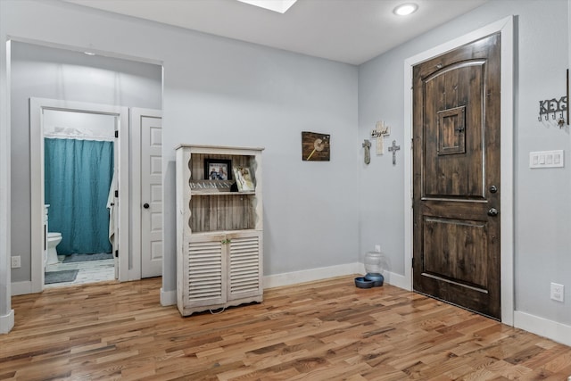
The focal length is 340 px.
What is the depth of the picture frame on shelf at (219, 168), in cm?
332.8
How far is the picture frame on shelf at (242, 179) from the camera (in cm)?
327.5
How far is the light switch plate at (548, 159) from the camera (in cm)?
242.2
